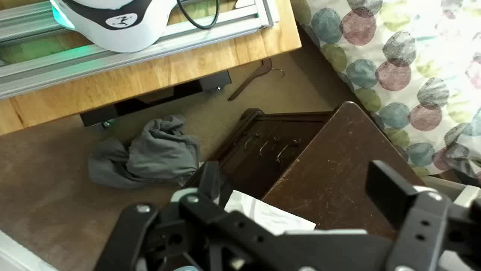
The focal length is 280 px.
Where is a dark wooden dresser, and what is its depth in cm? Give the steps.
Position in the image: (294, 157)
Edges: (296, 214), (348, 102)
Apparent size = sqrt((348 - 296)^2 + (214 - 102)^2) = 123 px
Physical size ≈ 26.9 cm
Depth = focal length * physical size / apparent size = 280 * 26.9 / 123 = 61.2 cm
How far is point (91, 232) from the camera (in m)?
1.234
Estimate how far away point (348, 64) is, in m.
1.078
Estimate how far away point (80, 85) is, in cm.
48.4
